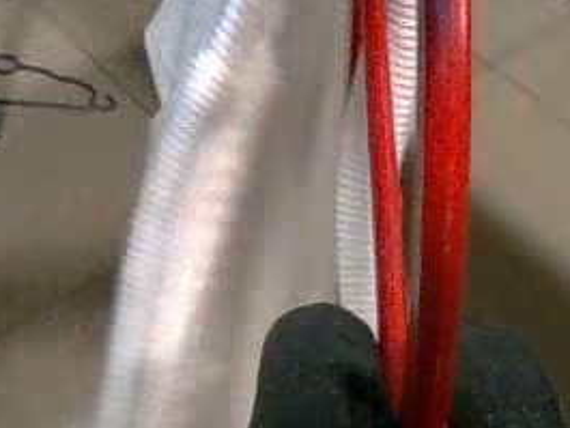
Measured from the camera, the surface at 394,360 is 2.9 in away.
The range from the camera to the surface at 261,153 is 4.4 in.
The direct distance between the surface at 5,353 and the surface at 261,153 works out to 37.3 in.
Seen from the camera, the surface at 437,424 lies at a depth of 2.6 in.
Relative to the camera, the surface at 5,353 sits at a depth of 38.9 in.
